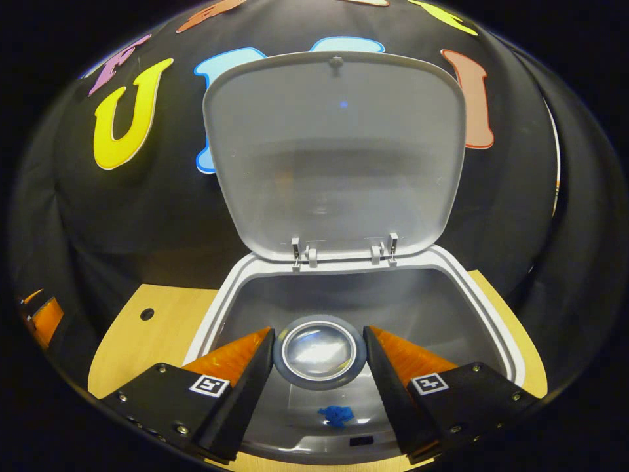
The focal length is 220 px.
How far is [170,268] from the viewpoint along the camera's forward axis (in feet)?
1.531

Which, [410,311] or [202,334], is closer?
[202,334]

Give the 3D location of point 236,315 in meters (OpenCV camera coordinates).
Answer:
(-0.063, 0.073, 0.151)

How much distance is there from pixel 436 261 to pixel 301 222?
128 mm

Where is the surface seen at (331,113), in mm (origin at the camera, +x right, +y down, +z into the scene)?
(10, -89, 114)

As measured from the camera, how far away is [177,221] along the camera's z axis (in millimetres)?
385

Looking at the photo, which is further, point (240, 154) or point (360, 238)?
point (360, 238)

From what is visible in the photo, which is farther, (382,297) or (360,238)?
(382,297)

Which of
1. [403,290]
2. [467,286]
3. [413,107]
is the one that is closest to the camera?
[413,107]

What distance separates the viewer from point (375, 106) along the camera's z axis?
4.27 inches

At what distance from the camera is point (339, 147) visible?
0.129 meters

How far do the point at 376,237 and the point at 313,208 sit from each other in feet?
0.205

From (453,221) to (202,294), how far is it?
0.676 metres

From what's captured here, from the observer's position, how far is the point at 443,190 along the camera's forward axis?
5.62 inches

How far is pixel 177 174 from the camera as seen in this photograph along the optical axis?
0.328 metres

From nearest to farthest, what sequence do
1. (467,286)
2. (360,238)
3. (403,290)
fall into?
(467,286) → (360,238) → (403,290)

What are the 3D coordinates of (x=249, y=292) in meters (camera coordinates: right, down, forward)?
(-0.059, 0.058, 0.180)

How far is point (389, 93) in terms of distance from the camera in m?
0.100

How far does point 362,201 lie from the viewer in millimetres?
155

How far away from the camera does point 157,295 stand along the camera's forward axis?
48.5cm

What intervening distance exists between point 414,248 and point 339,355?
0.128m

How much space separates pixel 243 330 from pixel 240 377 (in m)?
0.097

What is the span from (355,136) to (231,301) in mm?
162
